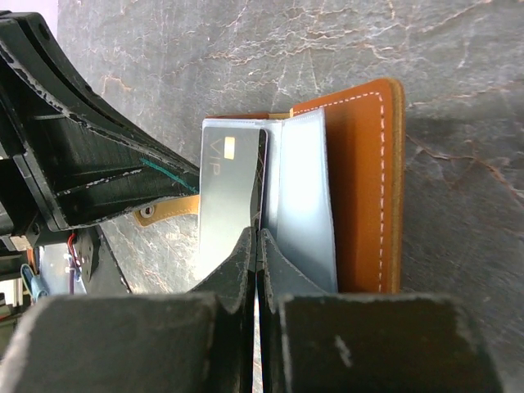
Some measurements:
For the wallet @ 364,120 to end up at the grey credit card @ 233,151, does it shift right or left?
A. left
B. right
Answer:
A
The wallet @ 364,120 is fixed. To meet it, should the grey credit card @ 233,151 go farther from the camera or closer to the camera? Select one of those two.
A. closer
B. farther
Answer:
A
